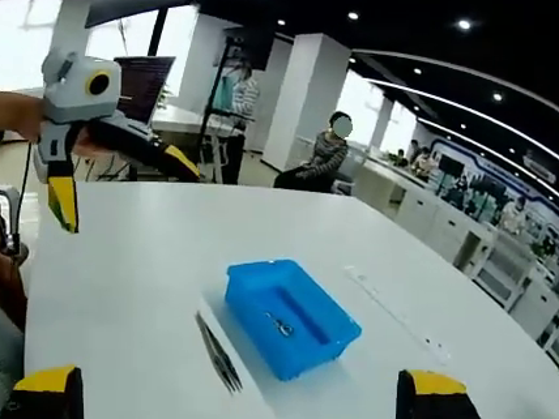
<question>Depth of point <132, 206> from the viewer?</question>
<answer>approx. 53.2 centimetres</answer>
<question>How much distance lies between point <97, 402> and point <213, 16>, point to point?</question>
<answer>approx. 498.2 centimetres</answer>
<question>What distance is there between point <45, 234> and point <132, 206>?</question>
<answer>approx. 21.0 centimetres</answer>
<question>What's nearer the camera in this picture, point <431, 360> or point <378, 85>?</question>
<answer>point <431, 360></answer>
